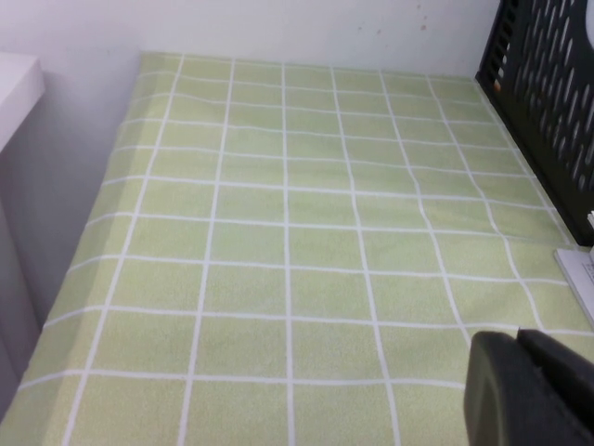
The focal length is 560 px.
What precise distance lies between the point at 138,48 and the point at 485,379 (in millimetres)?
527

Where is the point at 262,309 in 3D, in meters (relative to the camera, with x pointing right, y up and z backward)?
(-0.021, -0.045, -0.316)

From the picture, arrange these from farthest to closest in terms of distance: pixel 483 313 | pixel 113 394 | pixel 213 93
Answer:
pixel 213 93, pixel 483 313, pixel 113 394

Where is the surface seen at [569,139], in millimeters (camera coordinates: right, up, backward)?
(202, 67, -426)

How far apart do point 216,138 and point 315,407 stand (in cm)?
25.2

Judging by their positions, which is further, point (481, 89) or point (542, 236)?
point (481, 89)

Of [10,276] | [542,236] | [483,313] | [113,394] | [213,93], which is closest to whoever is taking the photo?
[113,394]

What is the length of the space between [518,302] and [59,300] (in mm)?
267

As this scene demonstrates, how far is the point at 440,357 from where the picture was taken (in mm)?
305

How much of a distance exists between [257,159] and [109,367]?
0.693ft

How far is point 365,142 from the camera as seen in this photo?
0.477m

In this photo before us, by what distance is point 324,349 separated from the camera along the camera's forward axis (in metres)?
0.300

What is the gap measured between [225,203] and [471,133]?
0.818ft

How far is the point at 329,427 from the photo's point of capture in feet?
0.868

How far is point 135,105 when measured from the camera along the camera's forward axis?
1.579 feet

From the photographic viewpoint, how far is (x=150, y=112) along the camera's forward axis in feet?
1.549

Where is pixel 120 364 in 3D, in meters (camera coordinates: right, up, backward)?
(-0.087, -0.066, -0.276)

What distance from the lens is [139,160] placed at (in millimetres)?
416

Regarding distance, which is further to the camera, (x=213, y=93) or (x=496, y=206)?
(x=213, y=93)

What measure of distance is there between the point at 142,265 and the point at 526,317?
0.749ft

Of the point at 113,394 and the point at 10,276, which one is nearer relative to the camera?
the point at 113,394

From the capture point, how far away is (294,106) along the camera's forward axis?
1.683 feet

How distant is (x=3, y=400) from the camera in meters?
0.804
